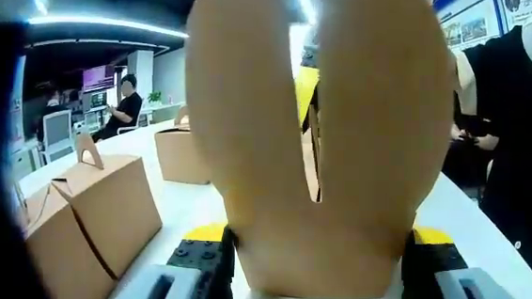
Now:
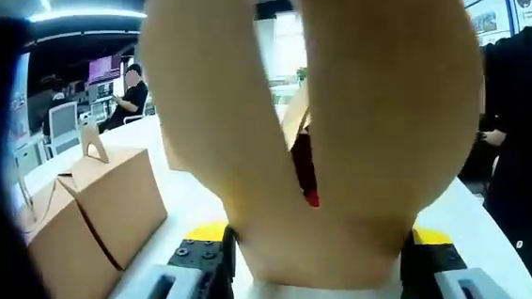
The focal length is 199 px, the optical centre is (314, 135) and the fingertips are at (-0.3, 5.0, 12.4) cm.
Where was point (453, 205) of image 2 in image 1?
[453, 208]
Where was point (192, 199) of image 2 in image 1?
[187, 210]
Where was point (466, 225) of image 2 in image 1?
[467, 228]
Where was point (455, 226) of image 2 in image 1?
[456, 228]
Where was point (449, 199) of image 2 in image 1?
[448, 202]
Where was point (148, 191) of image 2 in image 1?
[143, 199]
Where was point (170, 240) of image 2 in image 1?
[166, 247]
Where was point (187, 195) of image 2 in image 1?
[182, 205]
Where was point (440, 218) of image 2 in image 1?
[441, 221]
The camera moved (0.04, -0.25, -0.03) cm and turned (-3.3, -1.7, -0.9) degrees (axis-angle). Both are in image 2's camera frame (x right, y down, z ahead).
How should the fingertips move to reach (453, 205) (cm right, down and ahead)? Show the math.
In image 1: (453, 208)
Lens distortion: too large to triangulate
Estimated depth ≈ 19.4 cm
Right of the camera ≈ 17.6 cm
Down from the camera ≈ 8.8 cm
From the fingertips = (right, down, depth) - fingertips = (17.6, 8.8, 19.4) - (-0.3, 5.0, 12.4) = (17.9, 3.8, 7.0) cm
Would the fingertips close on that exact spot? no
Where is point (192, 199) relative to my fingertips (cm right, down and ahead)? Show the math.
In image 1: (187, 210)
Lens distortion: too large to triangulate
Estimated depth ≈ 20.5 cm
Right of the camera ≈ -15.2 cm
Down from the camera ≈ 8.0 cm
From the fingertips = (right, down, depth) - fingertips = (-15.2, 8.0, 20.5) - (-0.3, 5.0, 12.4) = (-14.9, 3.0, 8.1) cm
Would the fingertips close on that exact spot? no
